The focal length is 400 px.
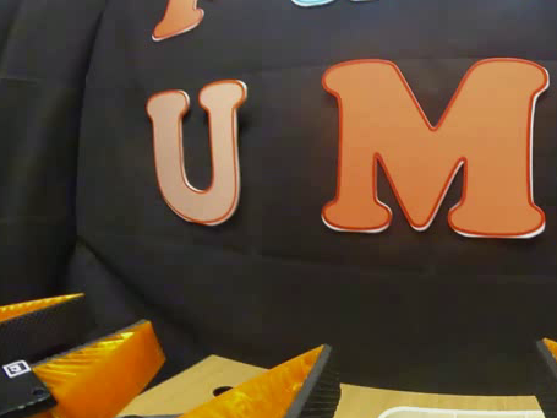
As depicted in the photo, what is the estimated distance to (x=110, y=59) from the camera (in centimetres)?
91.0

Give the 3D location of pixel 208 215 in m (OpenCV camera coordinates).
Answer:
(-0.142, 0.015, 0.784)

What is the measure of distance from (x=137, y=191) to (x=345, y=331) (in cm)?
56.0

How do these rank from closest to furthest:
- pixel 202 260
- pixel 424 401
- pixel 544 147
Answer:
pixel 544 147
pixel 424 401
pixel 202 260

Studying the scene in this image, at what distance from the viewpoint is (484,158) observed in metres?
0.512

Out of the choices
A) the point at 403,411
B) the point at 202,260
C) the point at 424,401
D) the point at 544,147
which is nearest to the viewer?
the point at 403,411

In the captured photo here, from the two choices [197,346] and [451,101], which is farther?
[197,346]

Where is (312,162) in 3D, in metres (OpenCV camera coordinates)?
(0.056, -0.087, 0.652)

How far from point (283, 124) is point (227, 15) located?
0.317 m

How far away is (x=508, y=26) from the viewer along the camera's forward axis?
1.538ft

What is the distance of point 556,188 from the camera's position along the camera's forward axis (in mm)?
467

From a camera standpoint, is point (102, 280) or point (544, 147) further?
point (102, 280)

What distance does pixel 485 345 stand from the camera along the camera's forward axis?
577 millimetres

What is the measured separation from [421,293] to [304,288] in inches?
8.57

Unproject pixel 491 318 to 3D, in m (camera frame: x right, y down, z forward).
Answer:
(0.337, 0.214, 0.560)

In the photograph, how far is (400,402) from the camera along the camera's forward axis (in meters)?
0.640

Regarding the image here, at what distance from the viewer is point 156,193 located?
0.844 m

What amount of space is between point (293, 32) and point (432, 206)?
43.0cm

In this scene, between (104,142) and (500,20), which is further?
(104,142)

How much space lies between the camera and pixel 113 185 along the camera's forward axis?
0.912 metres

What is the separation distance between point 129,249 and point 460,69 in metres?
0.830

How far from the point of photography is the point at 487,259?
0.539 metres

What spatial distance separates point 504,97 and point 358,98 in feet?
0.758
